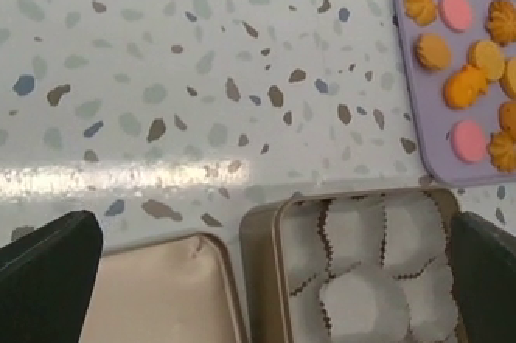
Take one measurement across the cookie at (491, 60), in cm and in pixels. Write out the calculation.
True span ≈ 4.4 cm
Edge pixels: (474, 45), (502, 71)
Span in pixels = √((502 − 474)² + (71 − 45)²) = 38 px
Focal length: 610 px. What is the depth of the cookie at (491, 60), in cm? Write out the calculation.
Distance from the camera = focal length × true span ÷ span in pixels = 610 × 4.4 ÷ 38 = 70.6 cm
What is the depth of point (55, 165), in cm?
40.4
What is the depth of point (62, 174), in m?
0.406
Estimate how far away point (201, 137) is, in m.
0.468
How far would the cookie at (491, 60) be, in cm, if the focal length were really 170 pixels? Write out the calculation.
Distance from the camera = focal length × true span ÷ span in pixels = 170 × 4.4 ÷ 38 = 19.7 cm
